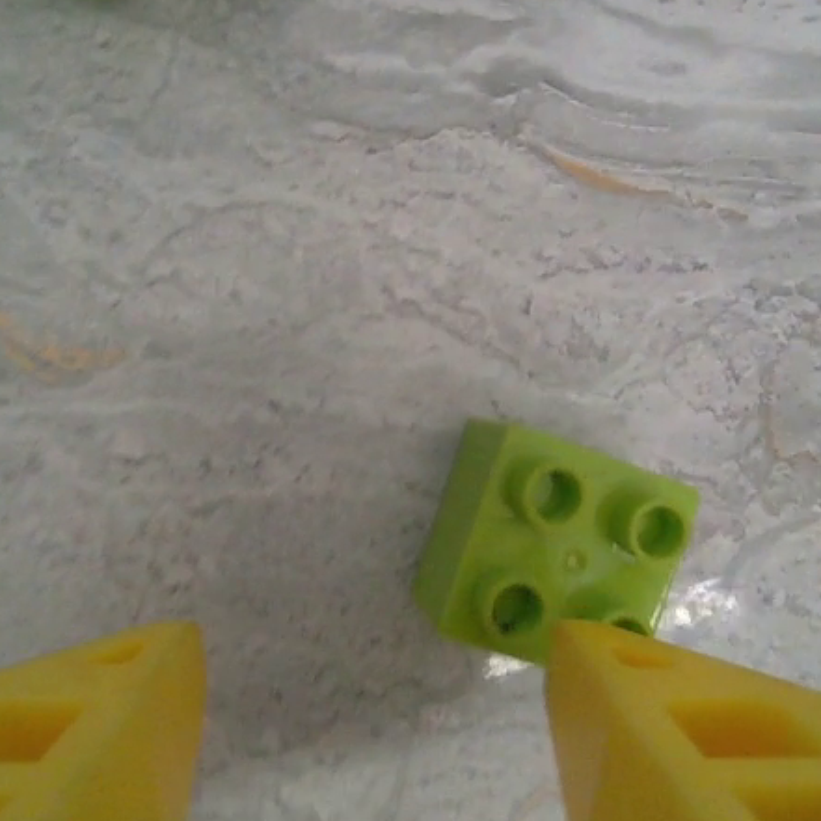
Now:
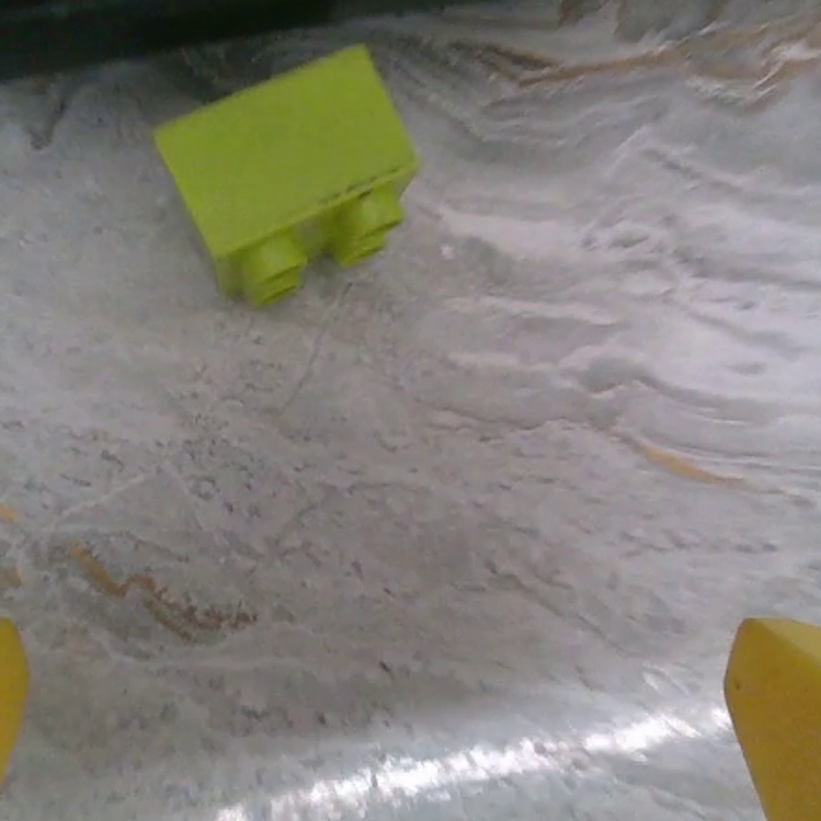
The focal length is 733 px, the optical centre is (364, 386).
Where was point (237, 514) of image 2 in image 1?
[95, 241]
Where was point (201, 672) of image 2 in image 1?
[68, 417]
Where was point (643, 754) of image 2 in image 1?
hidden
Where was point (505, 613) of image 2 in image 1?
[407, 343]
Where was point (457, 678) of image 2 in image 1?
[357, 415]
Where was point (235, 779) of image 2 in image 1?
[115, 531]
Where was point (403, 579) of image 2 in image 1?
[289, 308]
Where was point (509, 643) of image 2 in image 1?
[413, 375]
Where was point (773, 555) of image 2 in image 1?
[704, 275]
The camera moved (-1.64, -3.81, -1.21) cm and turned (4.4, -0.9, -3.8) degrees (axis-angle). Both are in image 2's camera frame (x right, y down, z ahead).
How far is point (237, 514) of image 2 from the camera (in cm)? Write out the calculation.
In image 1: (95, 241)
Lens distortion: small
Corrected for the turn = (95, 241) rotated by (-4.4, 0.9, 3.8) degrees = (120, 283)
Shift in y = 283 − 514 = -231 px
Pixels from centre = 283 − 386 = -103 px
Depth = (focal length × move down − pixels from centre × move ahead) / shift = (733 × (-3.81) − (-103) × (-1.21)) / (-231) = (-2792.73 − 124.63) / (-231) = -2917.36 / (-231) = 12.6 cm
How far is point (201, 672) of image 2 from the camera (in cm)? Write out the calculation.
In image 1: (68, 417)
Lens distortion: small
Corrected for the turn = (68, 417) rotated by (-4.4, 0.9, 3.8) degrees = (77, 454)
Shift in y = 454 − 672 = -218 px
Pixels from centre = 454 − 386 = 68 px
Depth = (focal length × move down − pixels from centre × move ahead) / shift = (733 × (-3.81) − 68 × (-1.21)) / (-218) = (-2792.73 − (-82.28)) / (-218) = -2710.45 / (-218) = 12.4 cm
